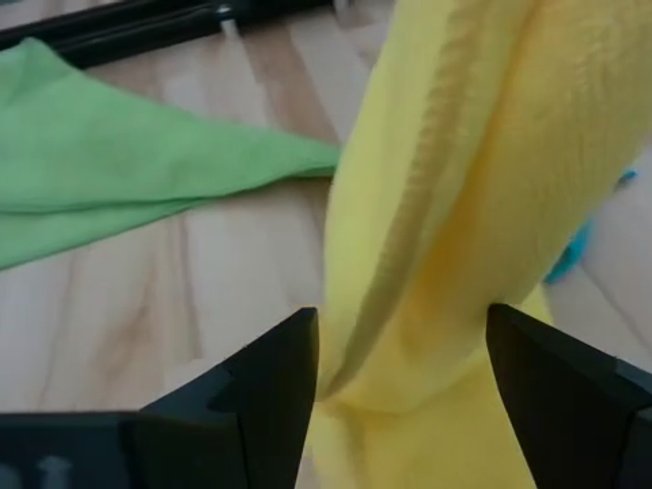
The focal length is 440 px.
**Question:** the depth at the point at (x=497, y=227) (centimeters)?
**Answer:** 9.6 cm.

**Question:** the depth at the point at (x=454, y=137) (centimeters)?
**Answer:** 7.9 cm.

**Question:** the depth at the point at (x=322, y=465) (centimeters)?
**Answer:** 18.2 cm.

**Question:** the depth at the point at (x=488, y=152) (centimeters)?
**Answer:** 8.6 cm.

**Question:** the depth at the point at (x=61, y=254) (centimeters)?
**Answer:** 28.3 cm.

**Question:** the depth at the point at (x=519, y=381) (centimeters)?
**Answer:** 8.4 cm.

